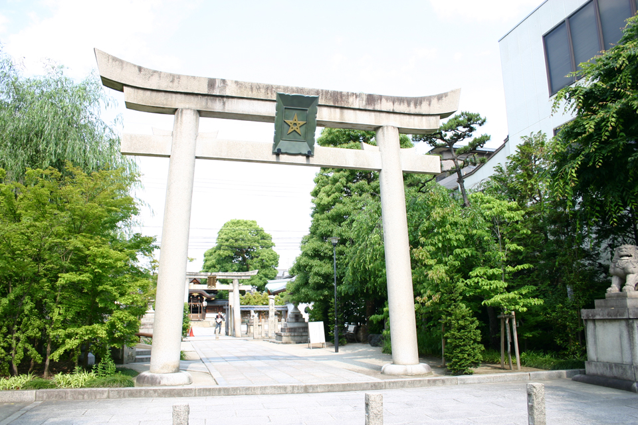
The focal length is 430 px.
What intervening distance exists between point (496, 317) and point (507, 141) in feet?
26.5

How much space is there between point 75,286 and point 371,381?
682cm

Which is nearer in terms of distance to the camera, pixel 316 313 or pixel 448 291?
pixel 448 291

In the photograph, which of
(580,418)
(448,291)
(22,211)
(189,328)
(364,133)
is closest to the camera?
(580,418)

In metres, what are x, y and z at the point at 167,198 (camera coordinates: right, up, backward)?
(-3.38, 0.32, -9.55)

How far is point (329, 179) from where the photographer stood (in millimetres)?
22516

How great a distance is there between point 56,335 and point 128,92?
18.0 feet

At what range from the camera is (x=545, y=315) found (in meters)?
11.8

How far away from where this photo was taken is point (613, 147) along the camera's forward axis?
9031 millimetres

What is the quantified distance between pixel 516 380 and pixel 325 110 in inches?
311

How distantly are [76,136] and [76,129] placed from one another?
485mm

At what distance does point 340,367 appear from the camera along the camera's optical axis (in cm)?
1211

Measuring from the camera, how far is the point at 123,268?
9664mm

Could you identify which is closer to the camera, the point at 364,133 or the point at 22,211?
the point at 22,211

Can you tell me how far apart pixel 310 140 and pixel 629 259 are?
7527 millimetres

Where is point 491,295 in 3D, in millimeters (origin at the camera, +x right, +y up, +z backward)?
(4337, -2081, -10797)

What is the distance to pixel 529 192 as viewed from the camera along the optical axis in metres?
12.9

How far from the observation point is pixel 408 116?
11.7 meters

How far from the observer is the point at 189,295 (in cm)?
5706

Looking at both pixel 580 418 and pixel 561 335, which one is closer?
pixel 580 418

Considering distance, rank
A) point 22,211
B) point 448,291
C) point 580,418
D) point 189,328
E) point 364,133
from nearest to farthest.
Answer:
point 580,418
point 22,211
point 448,291
point 364,133
point 189,328

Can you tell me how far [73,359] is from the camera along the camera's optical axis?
941 centimetres

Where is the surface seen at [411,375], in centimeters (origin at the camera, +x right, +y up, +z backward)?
(213, -378, -994)
